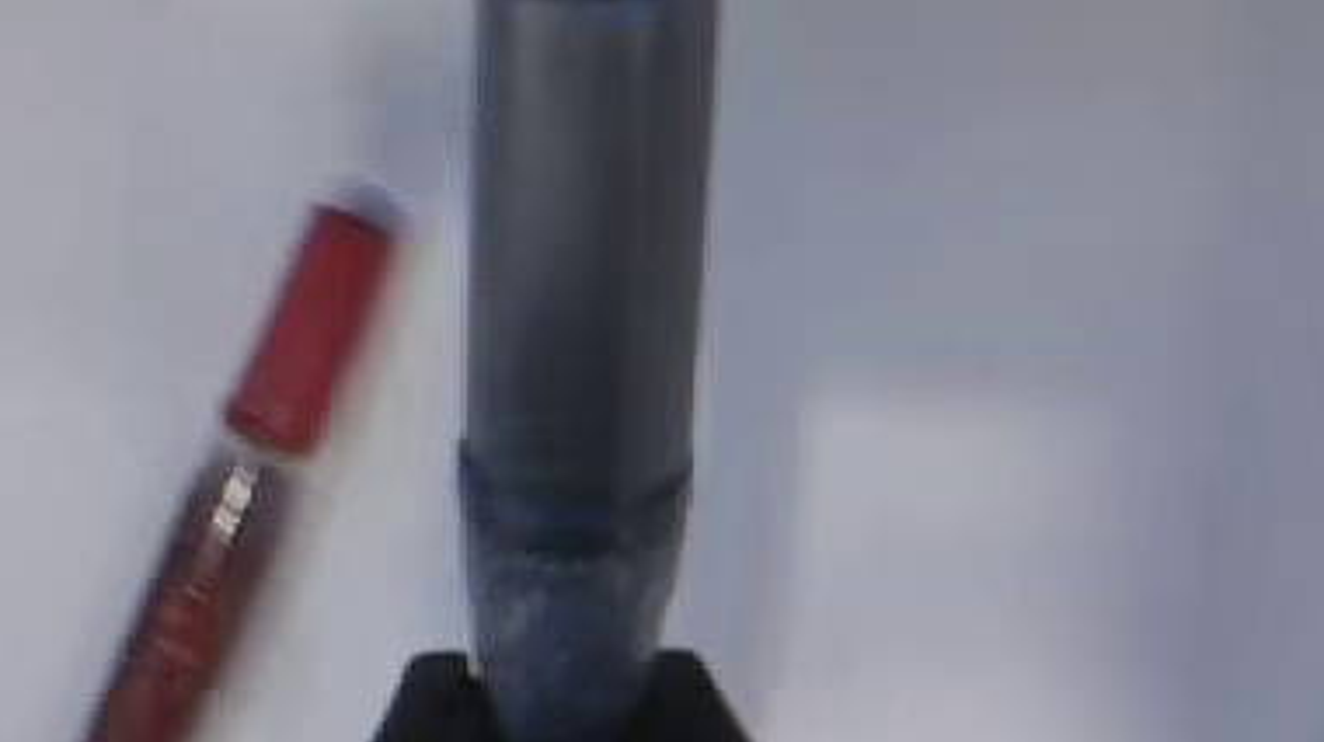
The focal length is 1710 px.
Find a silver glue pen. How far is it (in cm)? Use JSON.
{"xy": [587, 325], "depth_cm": 8.9}
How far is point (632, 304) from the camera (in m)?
0.089
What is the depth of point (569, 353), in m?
0.090
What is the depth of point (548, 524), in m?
0.095
